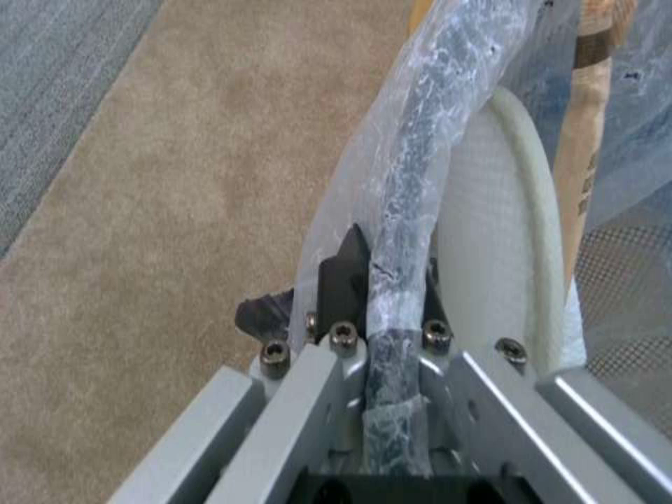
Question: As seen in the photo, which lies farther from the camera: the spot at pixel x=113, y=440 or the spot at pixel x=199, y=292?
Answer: The spot at pixel x=199, y=292.

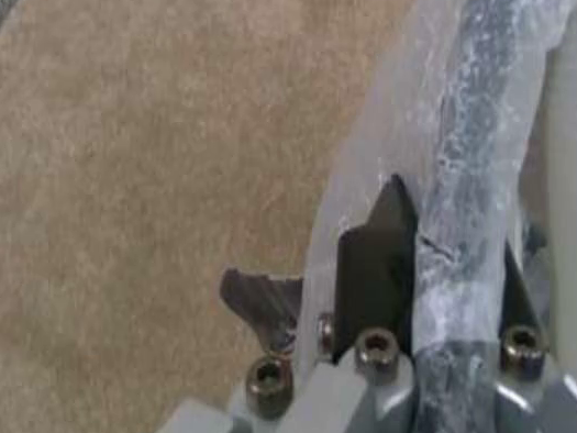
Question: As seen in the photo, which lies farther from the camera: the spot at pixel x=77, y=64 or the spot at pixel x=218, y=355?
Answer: The spot at pixel x=77, y=64.

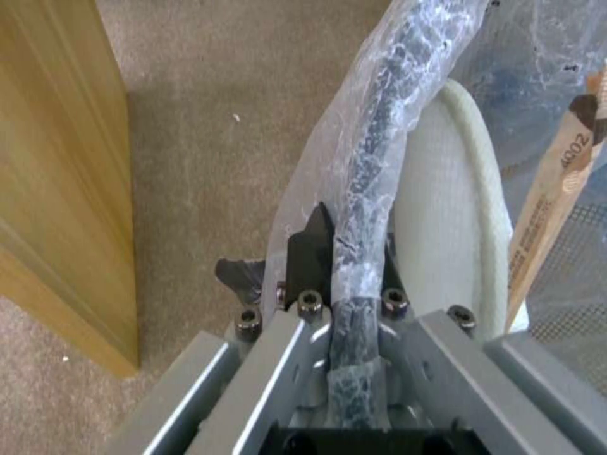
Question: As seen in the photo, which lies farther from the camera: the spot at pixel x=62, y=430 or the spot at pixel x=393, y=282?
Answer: The spot at pixel x=62, y=430.

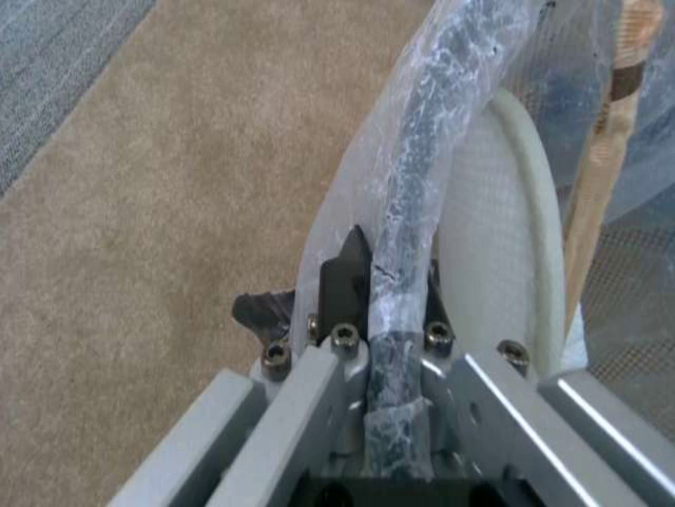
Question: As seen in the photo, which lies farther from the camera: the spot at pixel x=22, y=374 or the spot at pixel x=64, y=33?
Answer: The spot at pixel x=64, y=33.

